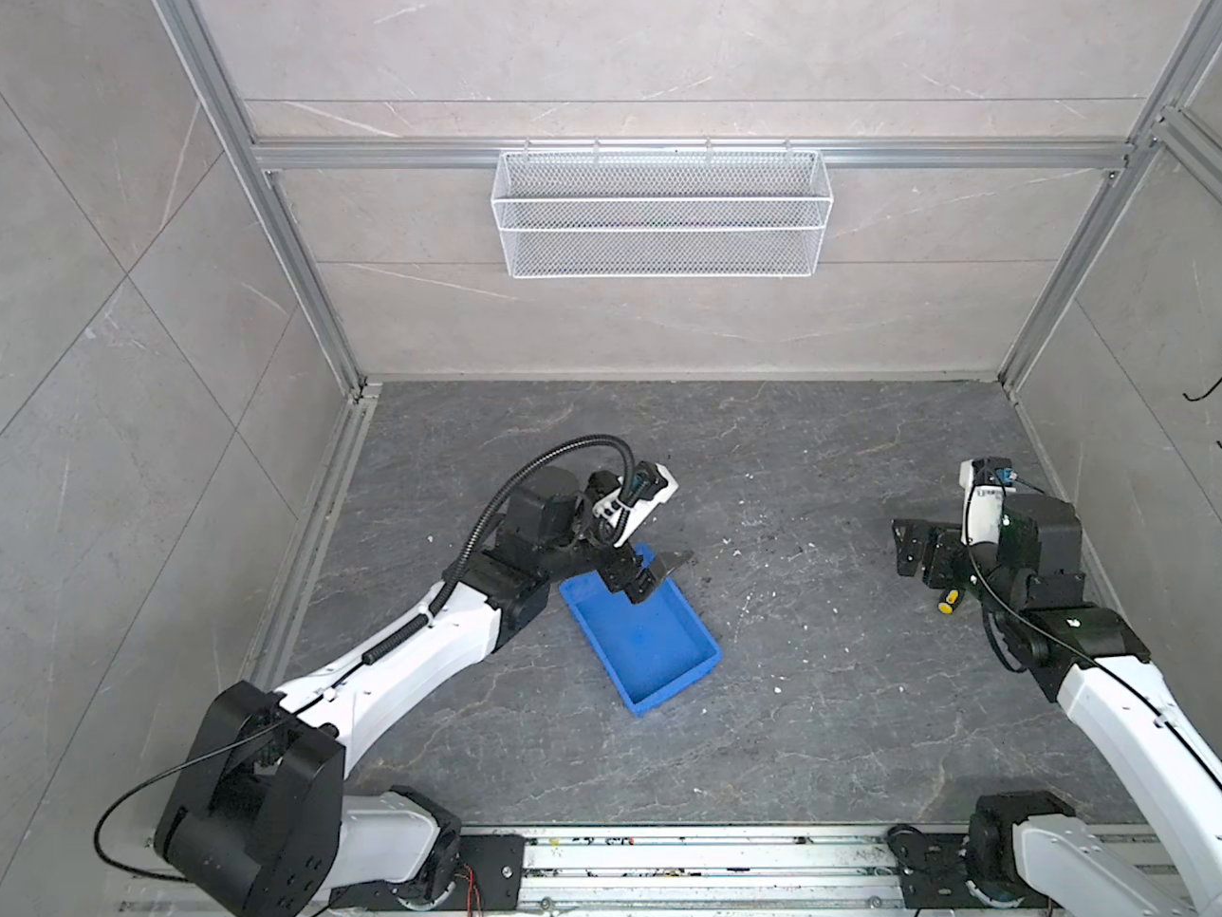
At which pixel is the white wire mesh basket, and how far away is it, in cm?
(548, 225), 95.9 cm
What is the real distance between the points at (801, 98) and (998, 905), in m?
0.96
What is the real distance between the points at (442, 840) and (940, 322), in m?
1.05
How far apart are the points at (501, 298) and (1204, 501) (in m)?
1.03
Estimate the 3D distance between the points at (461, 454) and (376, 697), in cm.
68.1
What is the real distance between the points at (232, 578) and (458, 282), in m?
0.54
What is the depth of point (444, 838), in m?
0.66
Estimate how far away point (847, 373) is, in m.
1.26
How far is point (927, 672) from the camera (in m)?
0.90
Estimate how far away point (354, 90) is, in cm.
89.1
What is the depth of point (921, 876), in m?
0.74
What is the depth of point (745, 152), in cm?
91.2
